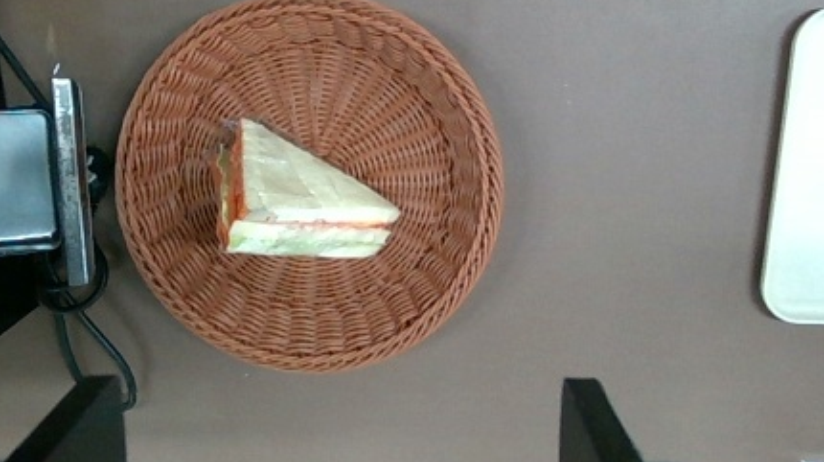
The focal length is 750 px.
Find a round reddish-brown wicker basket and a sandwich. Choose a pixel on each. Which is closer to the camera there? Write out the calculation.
Round reddish-brown wicker basket: pixel (418, 91), depth ≈ 58.4 cm
Sandwich: pixel (299, 200), depth ≈ 51.5 cm
Compare the depths: 51.5 < 58.4
Closer to the camera: sandwich
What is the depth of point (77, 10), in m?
0.589
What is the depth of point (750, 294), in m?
0.633
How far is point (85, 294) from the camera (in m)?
0.624
